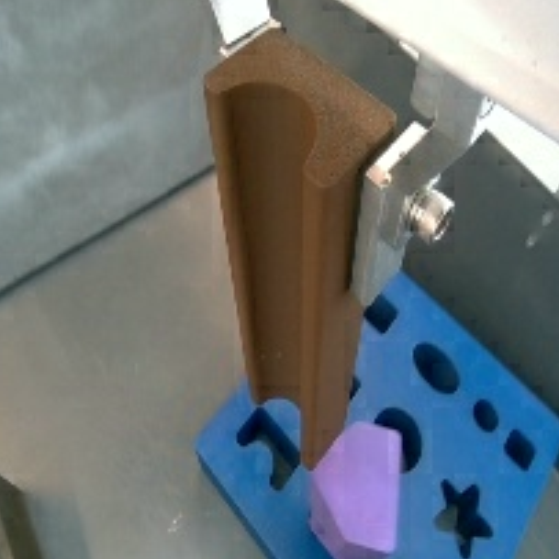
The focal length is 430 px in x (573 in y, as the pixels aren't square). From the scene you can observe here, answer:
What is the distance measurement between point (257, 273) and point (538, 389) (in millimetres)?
341

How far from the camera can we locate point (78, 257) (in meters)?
0.489

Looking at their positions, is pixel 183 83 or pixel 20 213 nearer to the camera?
pixel 20 213

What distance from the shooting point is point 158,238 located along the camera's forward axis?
0.502 meters

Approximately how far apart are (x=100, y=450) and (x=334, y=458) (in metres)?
0.252

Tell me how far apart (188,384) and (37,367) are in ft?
0.500

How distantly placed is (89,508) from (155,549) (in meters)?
0.067

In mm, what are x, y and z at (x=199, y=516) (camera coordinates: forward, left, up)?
(373, 70, -156)

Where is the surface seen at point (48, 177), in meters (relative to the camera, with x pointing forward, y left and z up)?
(0.476, 0.252, 0.083)

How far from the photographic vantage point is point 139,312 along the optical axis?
460mm

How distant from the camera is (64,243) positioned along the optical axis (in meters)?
0.486

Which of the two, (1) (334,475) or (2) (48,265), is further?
(2) (48,265)

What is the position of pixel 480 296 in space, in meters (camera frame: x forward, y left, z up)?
(0.414, -0.197, -0.012)

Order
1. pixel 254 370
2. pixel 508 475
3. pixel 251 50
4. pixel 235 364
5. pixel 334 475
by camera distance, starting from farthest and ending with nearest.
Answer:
pixel 235 364, pixel 508 475, pixel 334 475, pixel 254 370, pixel 251 50

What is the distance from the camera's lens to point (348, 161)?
0.334 feet

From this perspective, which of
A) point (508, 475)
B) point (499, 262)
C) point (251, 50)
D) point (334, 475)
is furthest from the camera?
point (499, 262)

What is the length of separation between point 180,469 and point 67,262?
0.741ft

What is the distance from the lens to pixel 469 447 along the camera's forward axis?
35.2cm

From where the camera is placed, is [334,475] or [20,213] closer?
[334,475]

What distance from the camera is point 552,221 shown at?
34.4cm

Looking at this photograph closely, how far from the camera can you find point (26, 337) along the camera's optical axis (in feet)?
1.460

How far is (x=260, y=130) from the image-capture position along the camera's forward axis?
12.8 centimetres

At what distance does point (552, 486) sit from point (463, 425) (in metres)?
0.112
